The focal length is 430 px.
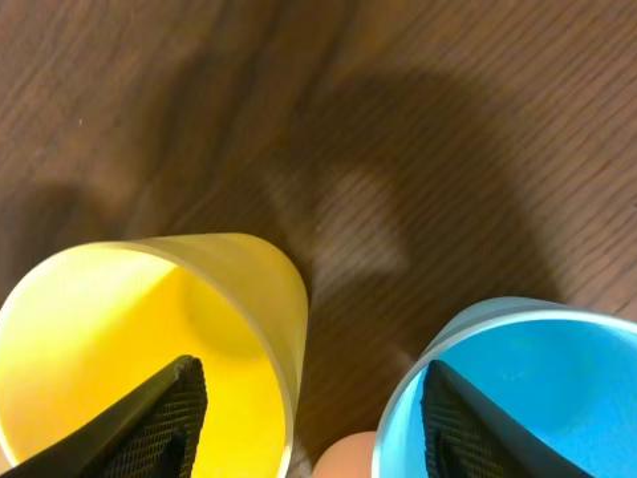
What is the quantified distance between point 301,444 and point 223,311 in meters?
0.067

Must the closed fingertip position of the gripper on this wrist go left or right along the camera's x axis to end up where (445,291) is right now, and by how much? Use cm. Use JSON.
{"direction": "right", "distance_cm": 5.1}

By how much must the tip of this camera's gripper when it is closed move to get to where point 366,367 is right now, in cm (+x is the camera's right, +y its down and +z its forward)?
(2.2, 1.8, 8.2)

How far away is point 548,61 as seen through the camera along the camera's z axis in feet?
0.491

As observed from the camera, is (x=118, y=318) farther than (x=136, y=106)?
No

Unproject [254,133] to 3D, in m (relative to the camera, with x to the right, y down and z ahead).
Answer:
(-0.025, -0.041, 0.168)

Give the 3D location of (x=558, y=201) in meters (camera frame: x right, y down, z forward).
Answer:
(0.086, -0.014, 0.157)

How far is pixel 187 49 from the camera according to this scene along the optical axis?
0.166 metres

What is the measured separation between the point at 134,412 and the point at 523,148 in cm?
14.8

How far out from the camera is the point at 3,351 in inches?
3.94

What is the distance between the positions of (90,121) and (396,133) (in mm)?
125

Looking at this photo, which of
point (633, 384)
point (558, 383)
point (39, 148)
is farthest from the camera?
point (39, 148)

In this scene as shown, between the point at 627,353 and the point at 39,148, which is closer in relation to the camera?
the point at 627,353

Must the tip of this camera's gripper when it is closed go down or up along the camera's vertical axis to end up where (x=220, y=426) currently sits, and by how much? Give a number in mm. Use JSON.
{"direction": "down", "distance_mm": 28}

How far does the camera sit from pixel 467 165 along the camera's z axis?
0.159m

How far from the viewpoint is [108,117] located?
0.175 m

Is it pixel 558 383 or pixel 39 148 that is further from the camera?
pixel 39 148

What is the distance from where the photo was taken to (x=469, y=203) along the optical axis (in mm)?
161

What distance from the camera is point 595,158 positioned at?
15.3 centimetres

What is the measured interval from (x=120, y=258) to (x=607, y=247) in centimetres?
16.5

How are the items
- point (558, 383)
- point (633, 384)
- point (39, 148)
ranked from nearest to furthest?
point (633, 384) < point (558, 383) < point (39, 148)

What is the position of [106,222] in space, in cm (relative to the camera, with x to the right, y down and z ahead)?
(-9.1, -0.7, 18.2)

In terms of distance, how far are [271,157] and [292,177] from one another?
0.011 metres

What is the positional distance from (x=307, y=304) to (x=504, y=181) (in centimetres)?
8.8

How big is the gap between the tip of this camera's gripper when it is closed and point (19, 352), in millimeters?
72

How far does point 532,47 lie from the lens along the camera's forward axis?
5.89 inches

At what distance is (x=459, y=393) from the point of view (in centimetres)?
7.3
